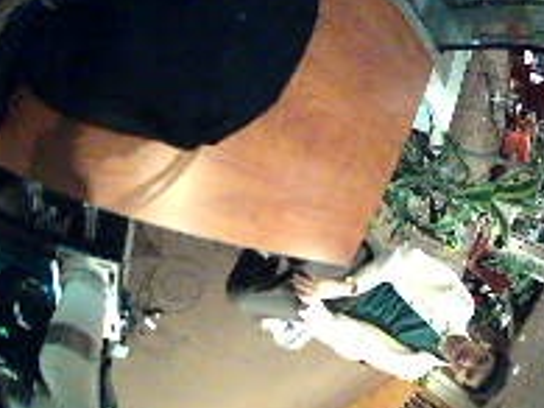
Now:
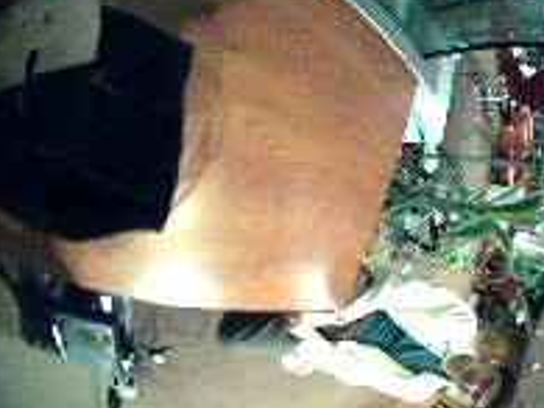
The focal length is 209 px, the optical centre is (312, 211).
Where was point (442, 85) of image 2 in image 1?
[452, 81]
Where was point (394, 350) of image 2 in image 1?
[394, 326]
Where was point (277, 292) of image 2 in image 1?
[292, 235]
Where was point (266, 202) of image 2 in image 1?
[294, 144]
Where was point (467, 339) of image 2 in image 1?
[464, 321]
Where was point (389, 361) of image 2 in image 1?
[387, 337]
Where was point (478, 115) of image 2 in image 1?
[484, 116]
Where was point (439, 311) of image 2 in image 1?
[441, 289]
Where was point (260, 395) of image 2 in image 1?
[247, 369]
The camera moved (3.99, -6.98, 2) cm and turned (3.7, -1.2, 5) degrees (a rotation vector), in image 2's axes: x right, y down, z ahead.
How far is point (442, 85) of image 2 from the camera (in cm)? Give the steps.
Same point in image 1: (452, 81)
Lens distortion: too large to triangulate
Estimated depth ~ 94.5 cm
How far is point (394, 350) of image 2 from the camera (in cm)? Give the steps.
Same point in image 1: (394, 326)
Lens distortion: too large to triangulate
Estimated depth ~ 66.6 cm
